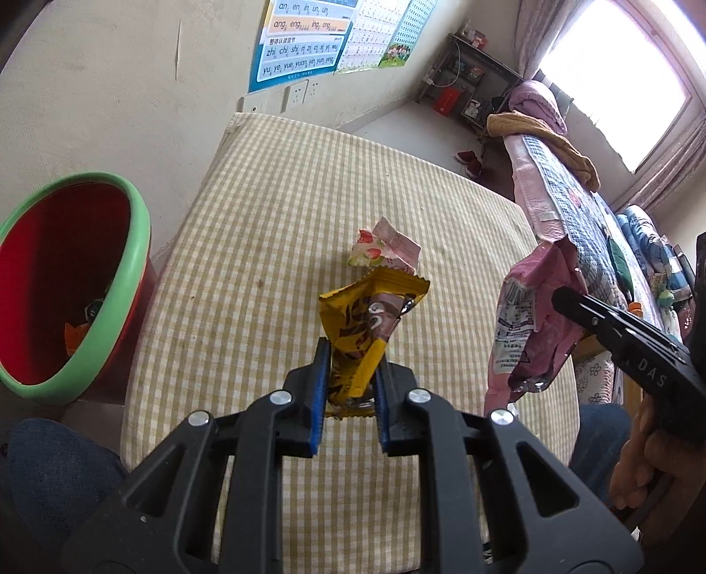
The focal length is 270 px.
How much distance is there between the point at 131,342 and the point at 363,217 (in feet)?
0.859

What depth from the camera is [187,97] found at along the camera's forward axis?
1.137 ft

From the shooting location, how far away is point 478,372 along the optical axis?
24.6 centimetres

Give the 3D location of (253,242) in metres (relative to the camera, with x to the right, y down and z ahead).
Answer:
(-0.090, -0.031, 0.235)

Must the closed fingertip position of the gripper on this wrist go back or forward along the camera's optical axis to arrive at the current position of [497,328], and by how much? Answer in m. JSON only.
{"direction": "forward", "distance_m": 0.040}

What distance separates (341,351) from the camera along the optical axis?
0.350ft

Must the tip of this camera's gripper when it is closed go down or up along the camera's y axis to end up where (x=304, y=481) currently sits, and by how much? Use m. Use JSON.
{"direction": "down", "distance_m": 0.112}

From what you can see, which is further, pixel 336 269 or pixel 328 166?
pixel 328 166

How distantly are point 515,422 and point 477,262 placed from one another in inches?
11.88

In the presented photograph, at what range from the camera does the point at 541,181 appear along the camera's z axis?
25.29 inches

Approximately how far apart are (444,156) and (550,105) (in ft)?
3.482

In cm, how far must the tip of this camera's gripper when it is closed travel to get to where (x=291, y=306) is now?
10.1

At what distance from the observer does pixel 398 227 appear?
0.308 metres

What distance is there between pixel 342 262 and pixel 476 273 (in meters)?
0.179

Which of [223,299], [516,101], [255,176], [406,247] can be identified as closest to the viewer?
[223,299]

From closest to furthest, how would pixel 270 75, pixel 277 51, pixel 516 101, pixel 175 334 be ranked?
pixel 175 334, pixel 277 51, pixel 270 75, pixel 516 101

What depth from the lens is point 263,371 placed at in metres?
0.185

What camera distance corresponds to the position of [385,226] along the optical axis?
9.69 inches

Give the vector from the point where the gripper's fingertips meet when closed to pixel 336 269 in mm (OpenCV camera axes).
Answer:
(-14, -41, 121)

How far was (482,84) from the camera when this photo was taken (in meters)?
1.769

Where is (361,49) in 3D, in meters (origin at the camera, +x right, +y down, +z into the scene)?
(0.036, -0.818, 0.726)

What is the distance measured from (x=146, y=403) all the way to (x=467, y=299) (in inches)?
12.83

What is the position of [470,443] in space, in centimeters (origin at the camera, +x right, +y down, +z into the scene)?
(3.6, 5.0, 6.4)

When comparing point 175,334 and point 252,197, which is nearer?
point 175,334

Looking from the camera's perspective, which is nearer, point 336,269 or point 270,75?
point 336,269

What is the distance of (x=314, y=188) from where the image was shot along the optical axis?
0.975ft

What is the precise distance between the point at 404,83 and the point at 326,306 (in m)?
1.862
